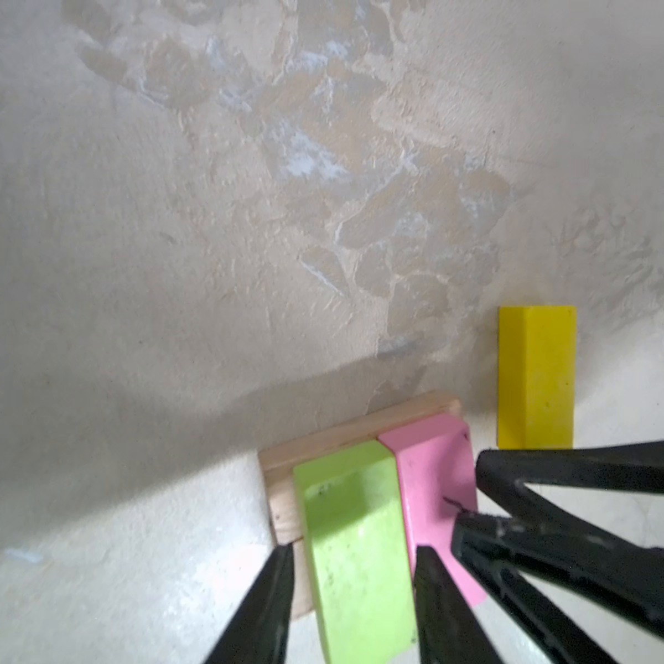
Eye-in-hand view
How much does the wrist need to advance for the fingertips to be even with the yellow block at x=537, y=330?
Roughly 7.3 cm.
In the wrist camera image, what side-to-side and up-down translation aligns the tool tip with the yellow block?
Right: 7.7 cm and up: 1.6 cm.
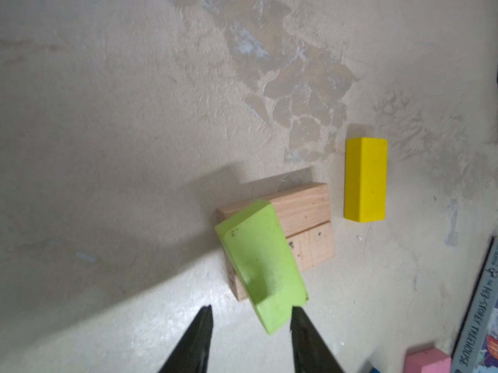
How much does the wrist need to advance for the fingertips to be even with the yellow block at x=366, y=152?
Roughly 8.7 cm.
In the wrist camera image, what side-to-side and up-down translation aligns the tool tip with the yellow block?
Right: 8.8 cm and up: 3.5 cm.
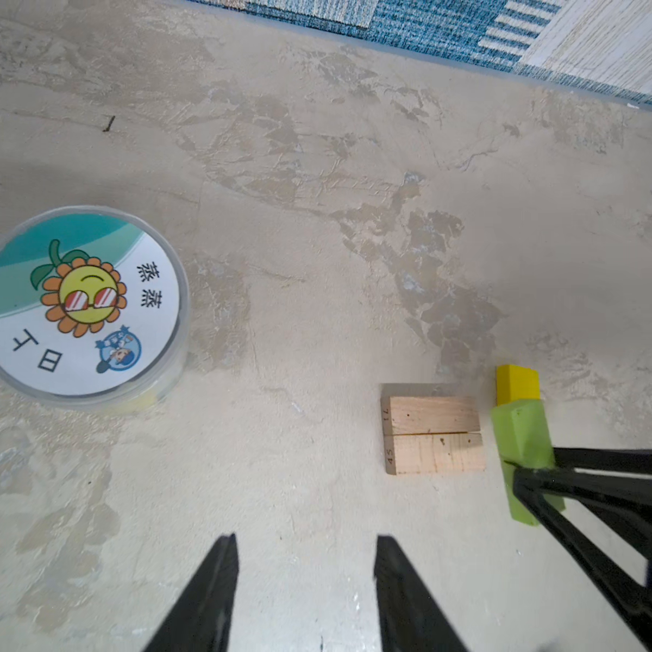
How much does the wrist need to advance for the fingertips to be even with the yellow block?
Roughly 18.2 cm.
